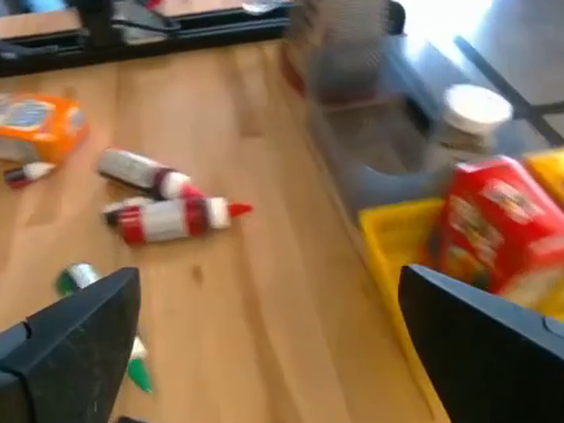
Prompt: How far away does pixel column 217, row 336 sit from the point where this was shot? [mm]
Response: around 328 millimeters

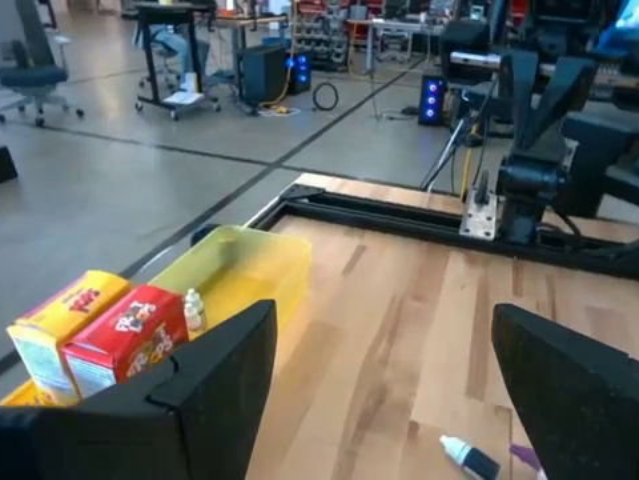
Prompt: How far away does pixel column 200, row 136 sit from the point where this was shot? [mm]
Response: around 3747 millimeters

